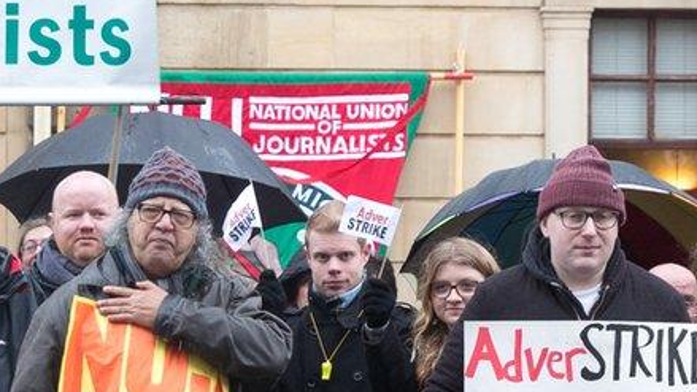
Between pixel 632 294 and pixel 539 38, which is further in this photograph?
pixel 539 38

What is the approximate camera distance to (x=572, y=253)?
619cm

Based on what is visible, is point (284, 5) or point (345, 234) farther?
point (284, 5)

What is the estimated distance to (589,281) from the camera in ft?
20.6

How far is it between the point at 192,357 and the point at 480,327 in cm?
82

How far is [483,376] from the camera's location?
6.21m

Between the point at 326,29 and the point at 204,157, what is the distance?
543 cm

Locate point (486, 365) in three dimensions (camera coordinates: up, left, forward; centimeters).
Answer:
(-48, -39, 620)

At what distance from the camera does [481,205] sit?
367 inches

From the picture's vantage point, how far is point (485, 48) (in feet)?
50.9

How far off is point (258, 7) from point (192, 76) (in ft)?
2.36

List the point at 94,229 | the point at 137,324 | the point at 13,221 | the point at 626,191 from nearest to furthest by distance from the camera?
the point at 137,324 < the point at 94,229 < the point at 626,191 < the point at 13,221

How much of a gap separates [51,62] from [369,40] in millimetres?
8473

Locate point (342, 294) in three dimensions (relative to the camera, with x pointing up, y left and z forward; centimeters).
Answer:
(-32, 2, 728)

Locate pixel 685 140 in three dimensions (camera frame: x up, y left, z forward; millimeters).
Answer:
(400, -2420, 15951)

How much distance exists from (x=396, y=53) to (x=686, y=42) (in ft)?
7.08

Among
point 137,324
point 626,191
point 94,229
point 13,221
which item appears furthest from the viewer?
point 13,221

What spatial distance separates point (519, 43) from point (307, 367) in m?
8.62

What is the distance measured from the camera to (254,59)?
1536cm

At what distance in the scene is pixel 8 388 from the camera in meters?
6.72

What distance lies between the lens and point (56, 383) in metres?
6.04

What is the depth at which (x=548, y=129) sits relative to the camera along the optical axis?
15519 millimetres
